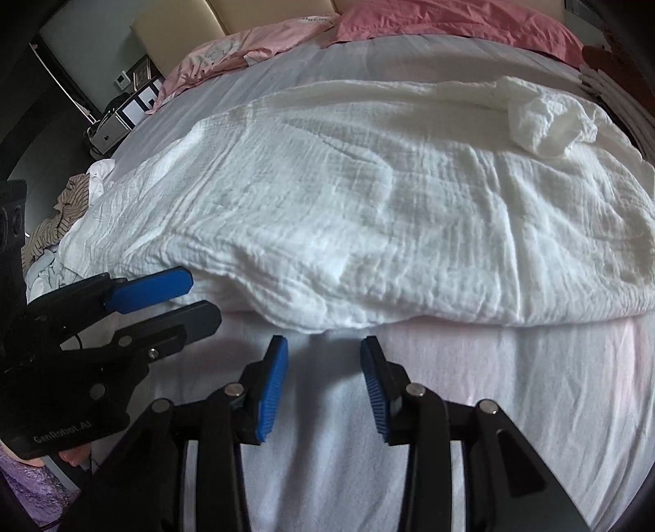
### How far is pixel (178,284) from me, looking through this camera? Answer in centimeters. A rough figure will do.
14 cm

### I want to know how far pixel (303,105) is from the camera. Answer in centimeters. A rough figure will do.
23 cm

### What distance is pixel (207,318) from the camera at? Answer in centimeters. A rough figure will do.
11 cm

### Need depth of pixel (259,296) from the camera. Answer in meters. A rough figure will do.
0.12 m

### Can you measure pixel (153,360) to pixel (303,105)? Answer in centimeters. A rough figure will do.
27 cm

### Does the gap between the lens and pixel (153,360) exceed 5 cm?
yes

